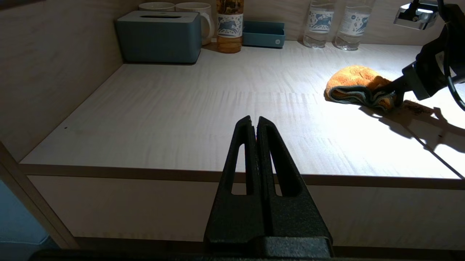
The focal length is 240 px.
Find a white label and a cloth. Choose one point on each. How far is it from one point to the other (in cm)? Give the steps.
White label: at (354, 24), depth: about 59.4 cm
Cloth: at (354, 85), depth: about 40.5 cm
Offset in the image plane: about 22.0 cm
Depth offset = 59.4 - 40.5 = 18.9 cm
Total distance = sqrt(offset in the image plane^2 + depth offset^2) = sqrt(22.0^2 + 18.9^2) = 29.0 cm
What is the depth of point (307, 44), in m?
0.65
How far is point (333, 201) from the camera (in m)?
0.30
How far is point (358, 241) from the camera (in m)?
0.37
